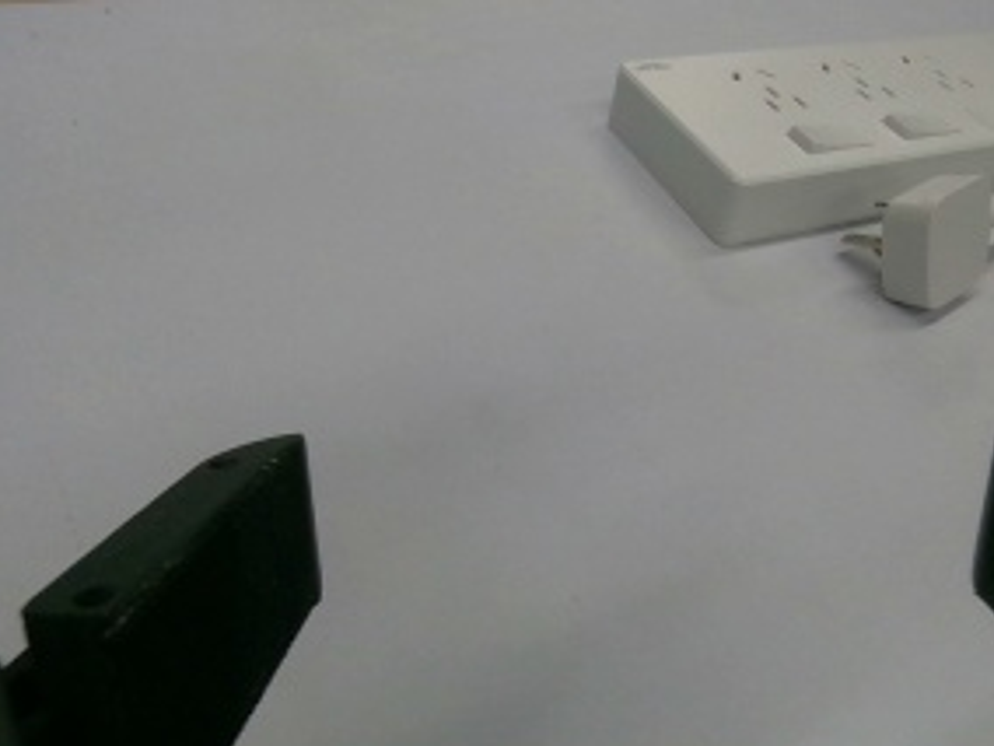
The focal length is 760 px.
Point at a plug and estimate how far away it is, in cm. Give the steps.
Pixel: (929, 250)
Edges: (883, 280), (988, 204)
Apparent size = √((988 - 883)² + (280 - 204)²) = 130 px
Real size ≈ 4.0 cm
Distance from the camera = focal length · real size / apparent size = 760 · 4.0 / 130 = 23.4 cm
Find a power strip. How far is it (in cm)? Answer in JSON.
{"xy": [782, 134], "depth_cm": 26.1}
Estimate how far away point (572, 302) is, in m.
0.228
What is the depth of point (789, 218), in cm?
25.9
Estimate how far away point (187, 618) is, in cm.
6.9
